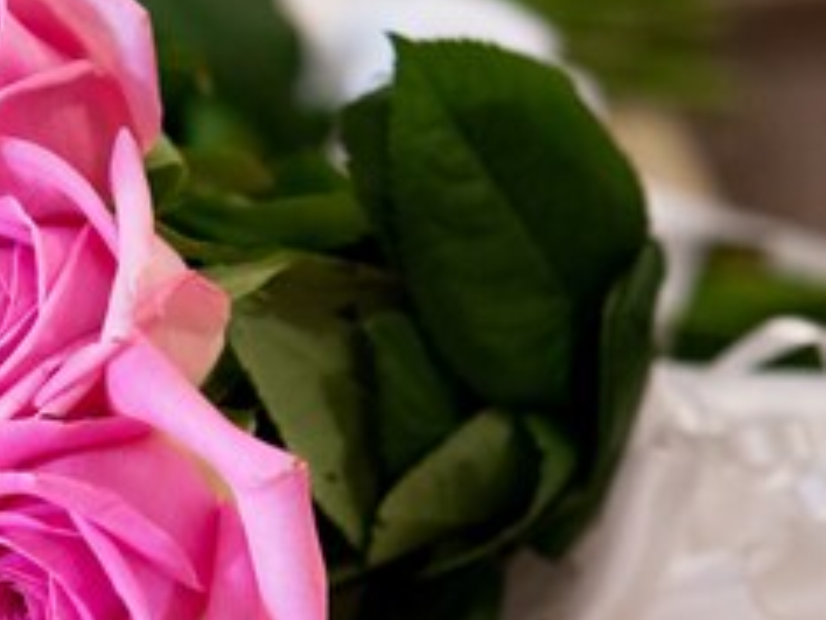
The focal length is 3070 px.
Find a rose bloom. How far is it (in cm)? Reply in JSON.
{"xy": [110, 569], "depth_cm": 49.4}
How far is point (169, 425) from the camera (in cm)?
49.4
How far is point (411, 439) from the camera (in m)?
0.566
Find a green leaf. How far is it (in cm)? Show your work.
Pixel: (505, 215)
Opposite edges: (467, 40), (547, 404)
Size in pixels = √((547 − 467)² + (404 − 40)²) = 373 px
True size ≈ 6.9 cm
Distance from the camera = focal length × true size / size in pixels = 3070 × 6.9 / 373 = 56.8 cm
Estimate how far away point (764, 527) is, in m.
0.591
